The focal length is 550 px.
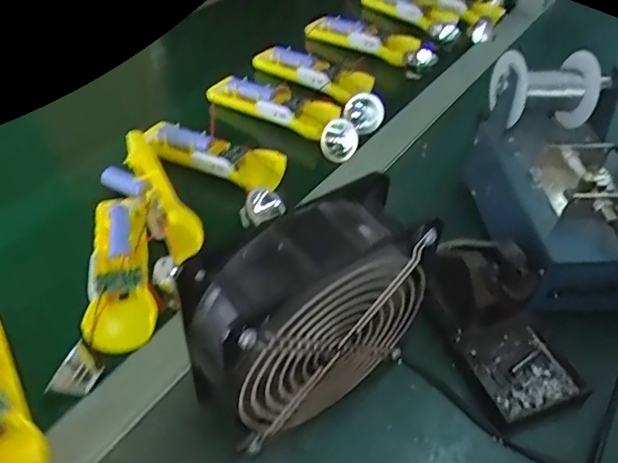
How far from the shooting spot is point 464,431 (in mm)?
376

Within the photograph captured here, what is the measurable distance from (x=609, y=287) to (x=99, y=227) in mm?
396

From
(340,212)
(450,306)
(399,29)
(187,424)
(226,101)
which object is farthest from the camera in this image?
(399,29)

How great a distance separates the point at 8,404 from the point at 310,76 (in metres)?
0.41

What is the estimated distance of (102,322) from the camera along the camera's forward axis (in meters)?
0.40

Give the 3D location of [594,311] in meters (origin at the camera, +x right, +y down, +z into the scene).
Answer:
(0.214, 0.061, 0.417)

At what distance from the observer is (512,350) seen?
411 mm

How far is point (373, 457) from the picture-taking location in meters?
0.36

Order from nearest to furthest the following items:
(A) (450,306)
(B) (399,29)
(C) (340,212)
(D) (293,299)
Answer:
(D) (293,299)
(C) (340,212)
(A) (450,306)
(B) (399,29)

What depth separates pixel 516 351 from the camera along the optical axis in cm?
41.0

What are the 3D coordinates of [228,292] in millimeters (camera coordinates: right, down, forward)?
(-41, 31, 277)

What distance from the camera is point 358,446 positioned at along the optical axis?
0.36 metres

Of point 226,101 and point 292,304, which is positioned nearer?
point 292,304

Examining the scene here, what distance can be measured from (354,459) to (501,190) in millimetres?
226

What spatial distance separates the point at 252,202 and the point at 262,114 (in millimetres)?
132

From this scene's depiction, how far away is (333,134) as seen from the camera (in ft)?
1.75

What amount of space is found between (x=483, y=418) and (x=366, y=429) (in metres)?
0.08

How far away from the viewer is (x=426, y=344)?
0.41 m

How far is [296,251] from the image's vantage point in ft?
0.92

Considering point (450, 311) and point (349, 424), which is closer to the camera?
point (349, 424)

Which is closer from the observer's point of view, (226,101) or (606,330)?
(606,330)

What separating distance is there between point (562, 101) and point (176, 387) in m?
0.34

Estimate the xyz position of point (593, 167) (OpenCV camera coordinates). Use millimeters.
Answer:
(228, -51, 446)
